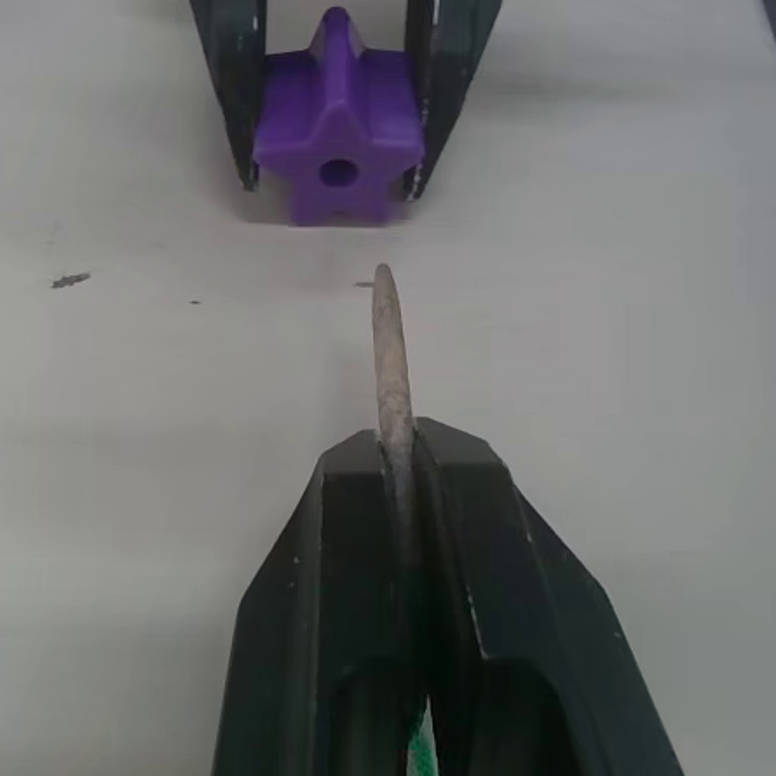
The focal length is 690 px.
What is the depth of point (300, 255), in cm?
14.0
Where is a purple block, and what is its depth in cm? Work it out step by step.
Position in the image: (340, 133)
Edge pixels: (335, 9), (340, 211)
Size in pixels = sqrt((340 - 335)^2 + (211 - 9)^2) = 202 px
True size ≈ 3.8 cm
Depth = focal length * true size / size in pixels = 690 * 3.8 / 202 = 13.0 cm
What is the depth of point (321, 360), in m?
0.127
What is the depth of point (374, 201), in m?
0.141
